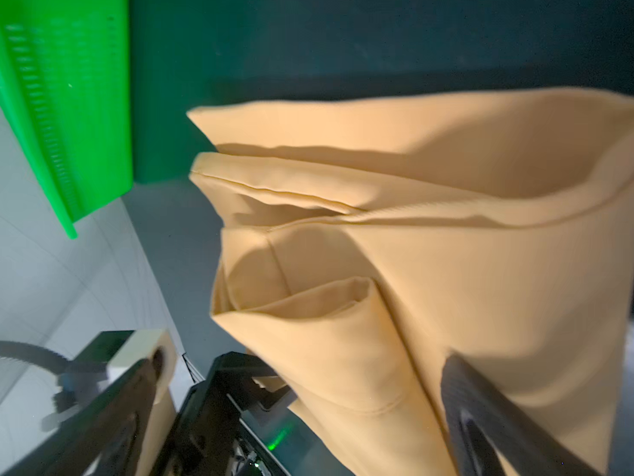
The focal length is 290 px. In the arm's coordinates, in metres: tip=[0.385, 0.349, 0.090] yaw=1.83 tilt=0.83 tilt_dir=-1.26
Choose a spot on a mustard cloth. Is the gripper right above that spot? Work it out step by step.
Mustard cloth: at (432, 225)
Where the gripper would land: (335, 335)
Offset right in the picture ≈ 0.017 m
Offset up in the picture ≈ 0.043 m
Picture right, in the arm's axes = (cos(yaw), sin(yaw)) = (cos(1.83), sin(1.83)) = (-0.256, 0.967)
Picture up, in the arm's axes = (-sin(yaw), cos(yaw)) = (-0.967, -0.256)
Move = offset right × picture right + offset up × picture up = 0.017 × (-0.256, 0.967) + 0.043 × (-0.967, -0.256) = (-0.046, 0.005) m
Target = tip + move = (0.385, 0.349) + (-0.046, 0.005) = (0.339, 0.354) m
Distance to move = √((-0.046)² + 0.005²) = 0.046 m
Lined up (within 0.02 m)? 0.046 ≥ 0.02, so no
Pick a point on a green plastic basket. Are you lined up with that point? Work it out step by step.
Green plastic basket: at (39, 14)
Where the gripper would land: (335, 335)
Offset right in the picture ≈ -0.220 m
Offset up in the picture ≈ 0.103 m
Picture right, in the arm's axes = (cos(yaw), sin(yaw)) = (cos(1.83), sin(1.83)) = (-0.256, 0.967)
Picture up, in the arm's axes = (-sin(yaw), cos(yaw)) = (-0.967, -0.256)
Move = offset right × picture right + offset up × picture up = -0.220 × (-0.256, 0.967) + 0.103 × (-0.967, -0.256) = (-0.043, -0.239) m
Target = tip + move = (0.385, 0.349) + (-0.043, -0.239) = (0.342, 0.110) m
Distance to move = √((-0.043)² + (-0.239)²) = 0.243 m
Lined up (within 0.02 m)? 0.243 ≥ 0.02, so no
